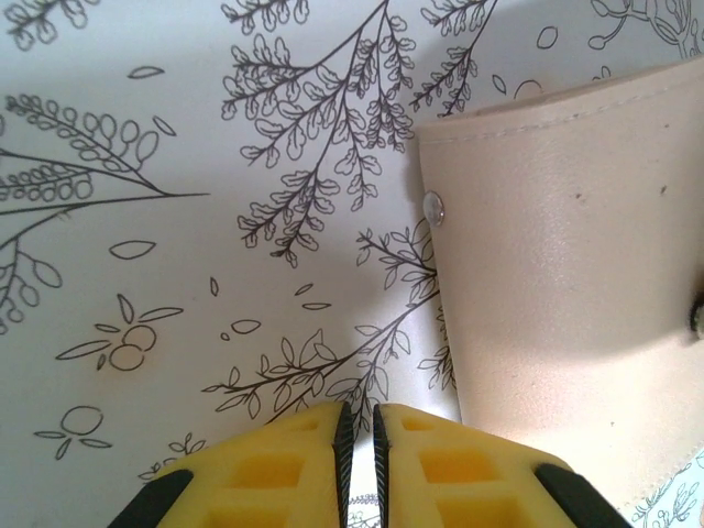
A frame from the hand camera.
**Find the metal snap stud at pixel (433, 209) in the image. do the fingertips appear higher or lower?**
Lower.

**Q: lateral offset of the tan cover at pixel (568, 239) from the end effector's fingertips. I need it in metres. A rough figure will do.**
0.04 metres to the right.

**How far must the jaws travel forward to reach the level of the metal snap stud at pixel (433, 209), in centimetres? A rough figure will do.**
1 centimetre.

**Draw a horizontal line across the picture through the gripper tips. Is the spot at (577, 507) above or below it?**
Below.

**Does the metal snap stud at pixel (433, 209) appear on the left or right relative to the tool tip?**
Right.

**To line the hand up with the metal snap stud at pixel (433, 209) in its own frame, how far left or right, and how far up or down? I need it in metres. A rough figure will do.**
0.01 metres to the right and 0.05 metres up.

